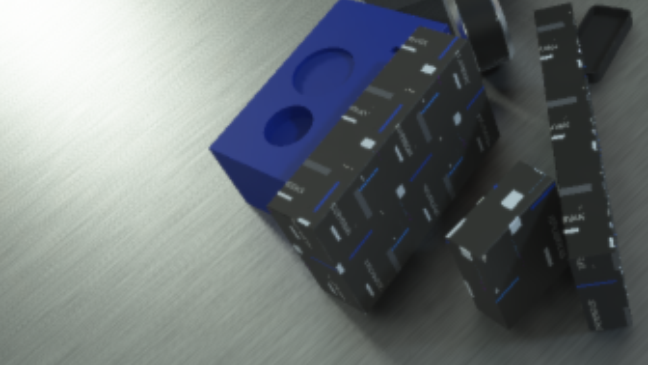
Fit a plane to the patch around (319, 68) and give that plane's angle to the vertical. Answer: Approximately 89 deg.
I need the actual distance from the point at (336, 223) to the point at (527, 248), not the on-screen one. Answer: Approximately 118 mm.
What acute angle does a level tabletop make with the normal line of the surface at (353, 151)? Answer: Approximately 90 deg.
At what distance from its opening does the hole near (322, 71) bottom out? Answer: Approximately 5 mm.
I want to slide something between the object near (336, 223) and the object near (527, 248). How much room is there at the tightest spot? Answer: Approximately 66 mm.
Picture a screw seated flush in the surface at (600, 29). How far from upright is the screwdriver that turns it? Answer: Approximately 1 deg.
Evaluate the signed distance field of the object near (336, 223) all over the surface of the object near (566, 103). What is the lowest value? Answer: Approximately 44 mm.
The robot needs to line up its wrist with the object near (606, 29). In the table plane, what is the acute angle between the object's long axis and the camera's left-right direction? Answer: Approximately 55 deg.
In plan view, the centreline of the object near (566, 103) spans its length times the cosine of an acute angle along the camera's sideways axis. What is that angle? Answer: Approximately 87 deg.
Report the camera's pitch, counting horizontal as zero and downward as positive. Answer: Approximately 46 deg.
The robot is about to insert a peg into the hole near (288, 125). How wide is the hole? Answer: Approximately 39 mm.
